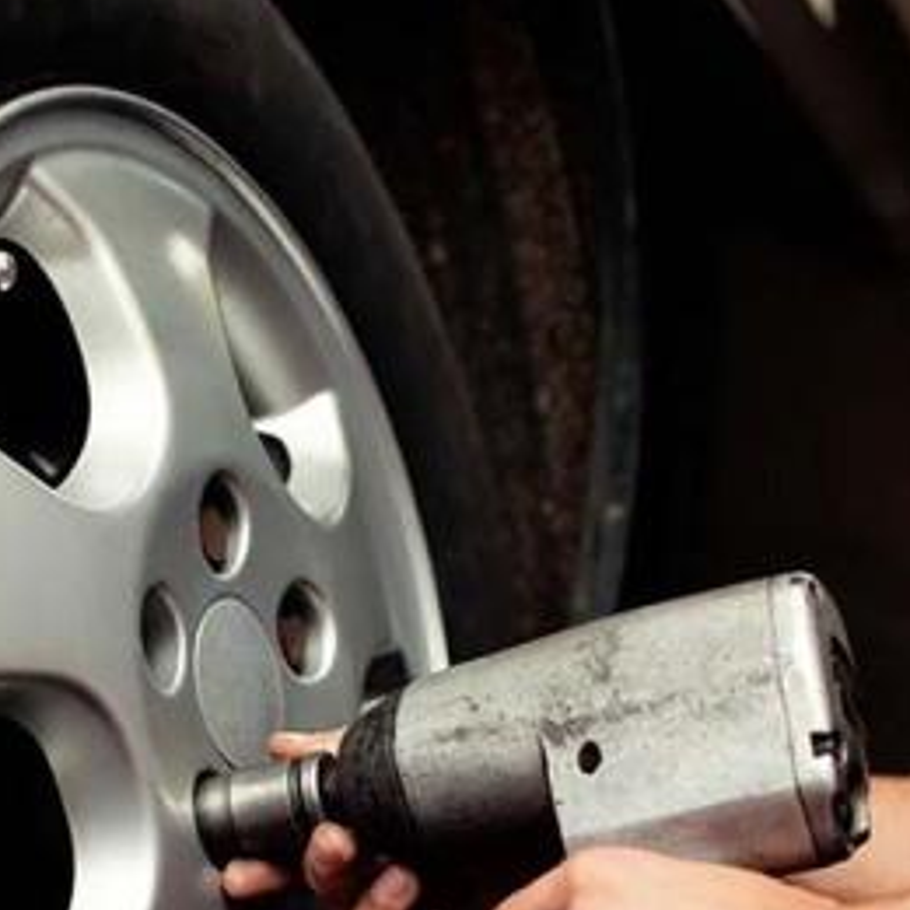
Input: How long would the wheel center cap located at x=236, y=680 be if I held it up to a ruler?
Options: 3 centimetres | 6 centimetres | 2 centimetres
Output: 6 centimetres
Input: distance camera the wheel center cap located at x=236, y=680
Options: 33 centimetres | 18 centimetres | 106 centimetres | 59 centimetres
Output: 106 centimetres
